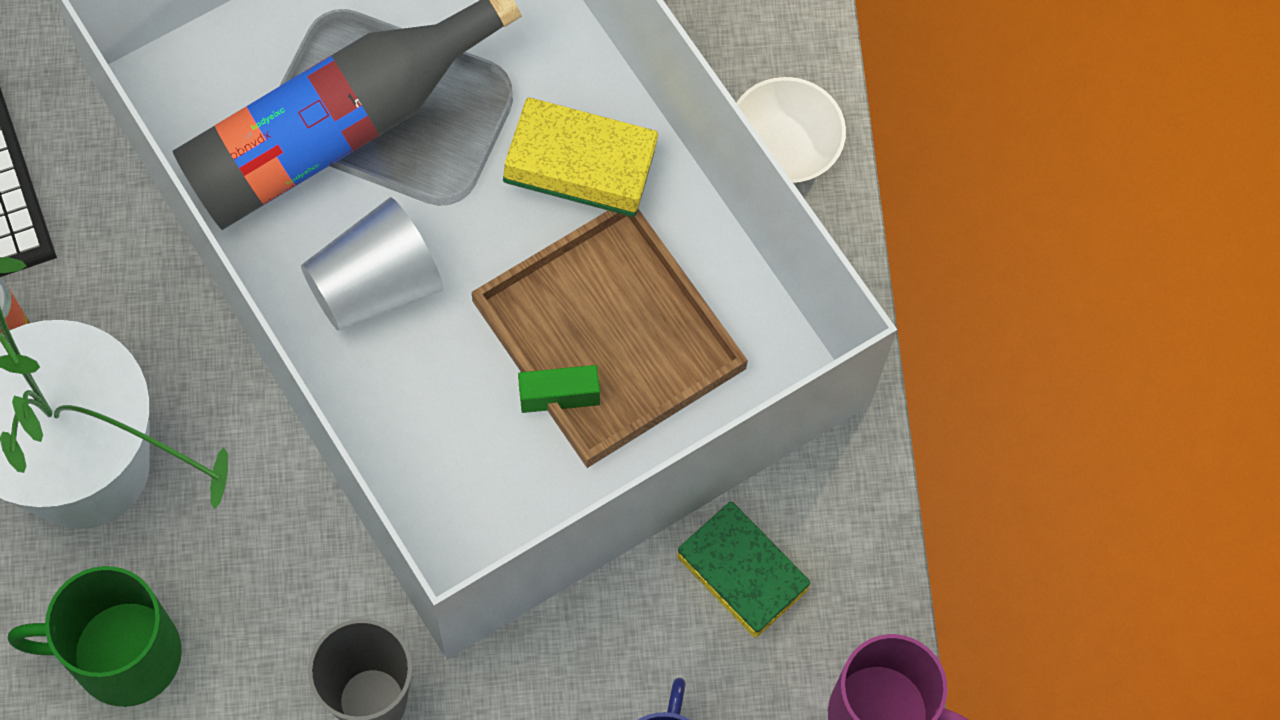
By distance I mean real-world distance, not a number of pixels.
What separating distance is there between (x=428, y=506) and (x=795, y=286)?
346 millimetres

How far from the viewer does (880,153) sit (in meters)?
2.79

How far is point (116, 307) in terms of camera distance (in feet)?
6.32

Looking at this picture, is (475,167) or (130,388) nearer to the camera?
(130,388)

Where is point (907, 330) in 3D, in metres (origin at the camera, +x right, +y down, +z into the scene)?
(0.309, -0.034, 2.717)

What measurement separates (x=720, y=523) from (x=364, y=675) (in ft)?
0.99

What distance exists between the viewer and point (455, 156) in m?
1.98

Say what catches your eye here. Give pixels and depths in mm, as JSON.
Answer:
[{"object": "cup", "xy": [372, 268], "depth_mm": 1858}, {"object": "tray", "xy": [612, 326], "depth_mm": 1926}]

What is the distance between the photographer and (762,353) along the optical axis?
1.92 metres

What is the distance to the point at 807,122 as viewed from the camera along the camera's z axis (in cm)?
199.7

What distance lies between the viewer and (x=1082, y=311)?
8.960 feet

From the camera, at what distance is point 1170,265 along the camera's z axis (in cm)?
275.4

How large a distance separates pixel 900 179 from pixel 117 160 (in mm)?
1103

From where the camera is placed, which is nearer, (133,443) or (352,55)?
(133,443)

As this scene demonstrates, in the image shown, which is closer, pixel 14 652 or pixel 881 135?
pixel 14 652

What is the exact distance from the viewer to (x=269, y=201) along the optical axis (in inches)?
75.72

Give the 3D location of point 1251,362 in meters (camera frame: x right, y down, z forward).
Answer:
(0.705, 0.003, 2.714)

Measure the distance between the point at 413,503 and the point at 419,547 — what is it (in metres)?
0.04
